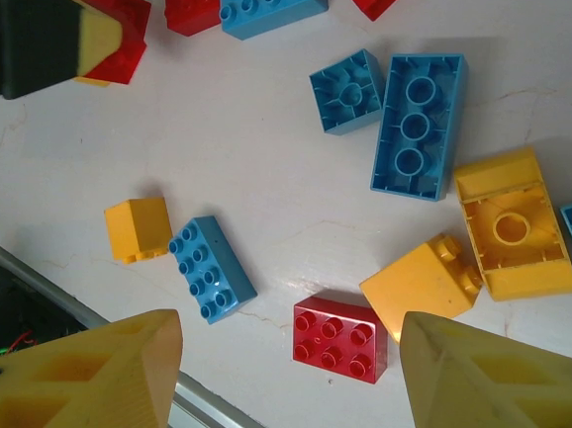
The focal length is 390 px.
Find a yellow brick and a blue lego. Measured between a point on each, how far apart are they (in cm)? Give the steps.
Yellow brick: at (429, 280), depth ≈ 16.3 cm
Blue lego: at (425, 91), depth ≈ 17.7 cm
Gap across the image ≈ 8.3 cm
Depth gap = 17.7 − 16.3 = 1.4 cm
Distance = √(gap across the image² + depth gap²) = √(8.3² + 1.4²) = 8.4 cm
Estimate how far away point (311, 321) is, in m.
0.208
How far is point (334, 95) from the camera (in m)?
0.208
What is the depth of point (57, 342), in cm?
7.3
